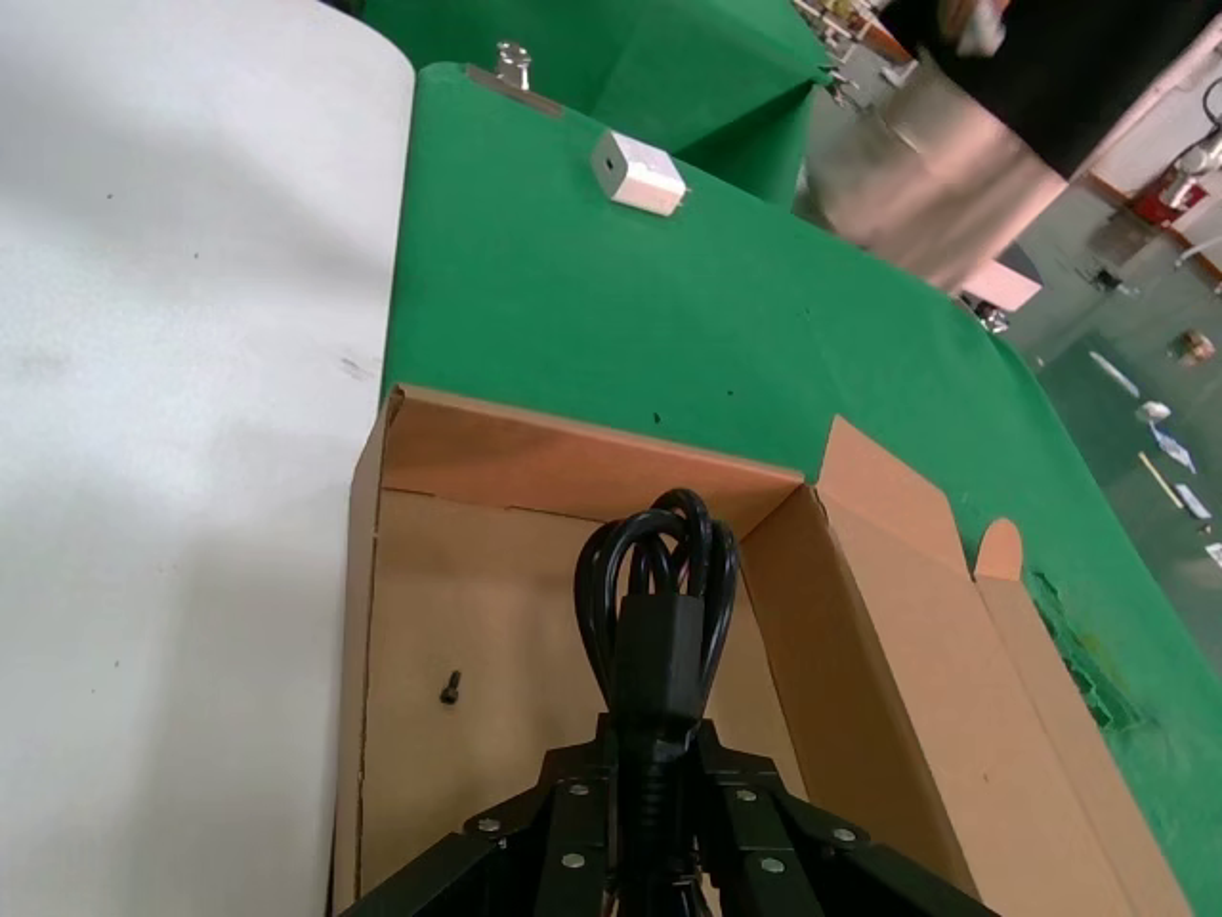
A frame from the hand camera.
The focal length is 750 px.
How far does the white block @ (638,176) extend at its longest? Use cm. 6.7
